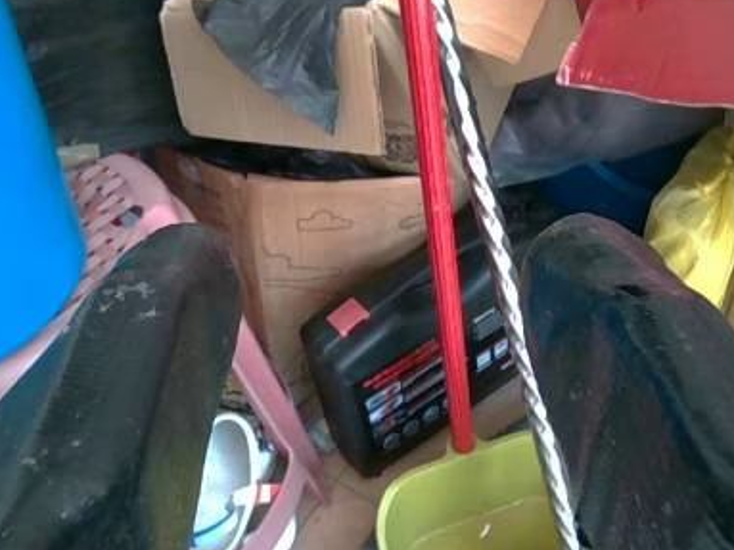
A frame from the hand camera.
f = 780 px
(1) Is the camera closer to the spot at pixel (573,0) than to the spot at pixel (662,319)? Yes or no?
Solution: no
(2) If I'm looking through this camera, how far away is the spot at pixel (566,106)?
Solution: 80.8 centimeters
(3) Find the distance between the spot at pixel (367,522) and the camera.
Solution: 93.9 centimeters
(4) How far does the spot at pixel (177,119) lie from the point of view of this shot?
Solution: 79.2 centimeters
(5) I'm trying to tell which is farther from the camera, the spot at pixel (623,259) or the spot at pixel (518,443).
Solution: the spot at pixel (518,443)
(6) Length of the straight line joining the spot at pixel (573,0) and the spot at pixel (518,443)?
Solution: 45.6 centimeters
